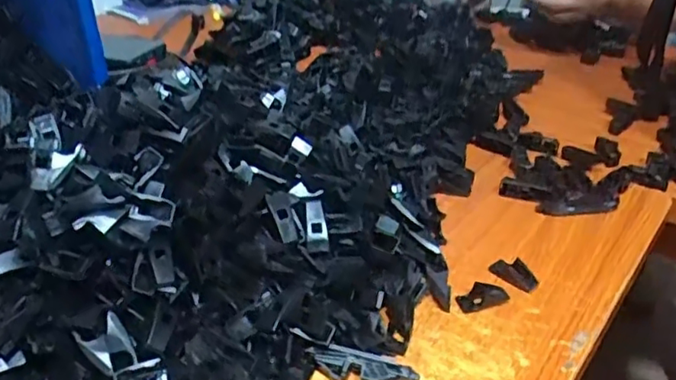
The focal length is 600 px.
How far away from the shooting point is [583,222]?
1.957ft

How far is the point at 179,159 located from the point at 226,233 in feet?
0.23

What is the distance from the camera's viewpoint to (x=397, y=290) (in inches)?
18.79

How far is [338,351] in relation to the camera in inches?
16.69

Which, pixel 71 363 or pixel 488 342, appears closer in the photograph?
pixel 71 363

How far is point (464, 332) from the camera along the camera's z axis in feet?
1.52

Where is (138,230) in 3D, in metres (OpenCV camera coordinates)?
(-0.138, 0.028, 0.418)

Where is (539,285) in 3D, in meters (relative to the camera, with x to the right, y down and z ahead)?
(0.169, 0.080, 0.508)

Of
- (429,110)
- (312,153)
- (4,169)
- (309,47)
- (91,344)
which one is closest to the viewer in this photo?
(91,344)

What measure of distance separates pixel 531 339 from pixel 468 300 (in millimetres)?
57

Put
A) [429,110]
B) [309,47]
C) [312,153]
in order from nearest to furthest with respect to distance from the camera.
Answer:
[312,153], [429,110], [309,47]

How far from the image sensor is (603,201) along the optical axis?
615mm

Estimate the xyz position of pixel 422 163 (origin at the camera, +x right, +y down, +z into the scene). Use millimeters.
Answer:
(89, -28, 640)

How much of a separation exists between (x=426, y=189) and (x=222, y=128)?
217 millimetres

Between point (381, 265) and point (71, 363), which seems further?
point (381, 265)

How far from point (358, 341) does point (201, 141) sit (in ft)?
0.65

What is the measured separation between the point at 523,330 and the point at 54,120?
0.40 meters

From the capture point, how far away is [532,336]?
18.13 inches

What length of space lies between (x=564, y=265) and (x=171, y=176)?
347 millimetres

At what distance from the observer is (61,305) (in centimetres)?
41.9

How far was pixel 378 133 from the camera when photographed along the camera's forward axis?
69.2 centimetres

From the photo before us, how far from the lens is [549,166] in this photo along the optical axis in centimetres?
65.0

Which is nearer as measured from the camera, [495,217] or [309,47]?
[495,217]
